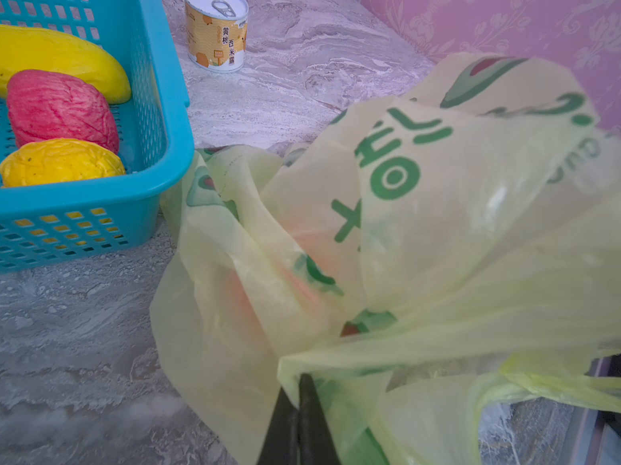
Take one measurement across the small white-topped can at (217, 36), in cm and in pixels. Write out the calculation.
Physical span ≈ 7.0 cm
Endpoints: (187, 36), (245, 36)
Span in the image = 245 - 187 = 58 px
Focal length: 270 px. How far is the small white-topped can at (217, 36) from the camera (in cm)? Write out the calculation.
Distance = focal length · physical span / span in the image = 270 · 7.0 / 58 = 32.6 cm
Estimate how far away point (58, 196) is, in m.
0.127
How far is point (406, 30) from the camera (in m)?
0.622
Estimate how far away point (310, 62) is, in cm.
42.9
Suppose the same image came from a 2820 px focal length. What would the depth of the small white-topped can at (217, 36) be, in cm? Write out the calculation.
Distance = focal length · physical span / span in the image = 2820 · 7.0 / 58 = 340.3 cm
